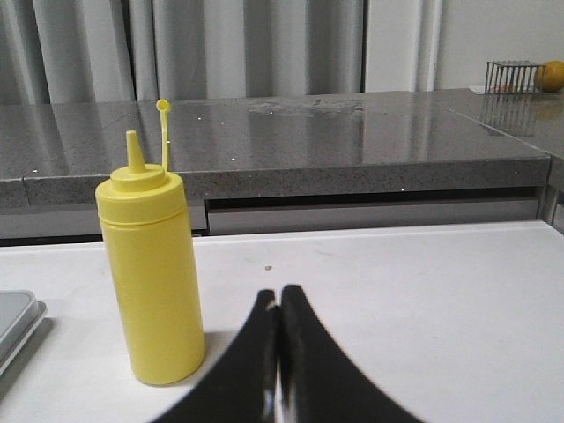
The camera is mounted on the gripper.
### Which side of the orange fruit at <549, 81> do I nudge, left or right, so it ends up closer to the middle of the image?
Right.

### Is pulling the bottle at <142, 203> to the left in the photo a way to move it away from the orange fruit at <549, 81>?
Yes.

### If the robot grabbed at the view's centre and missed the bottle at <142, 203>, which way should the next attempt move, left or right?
Left.

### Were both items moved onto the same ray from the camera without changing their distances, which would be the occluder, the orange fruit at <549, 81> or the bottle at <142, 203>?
The bottle.

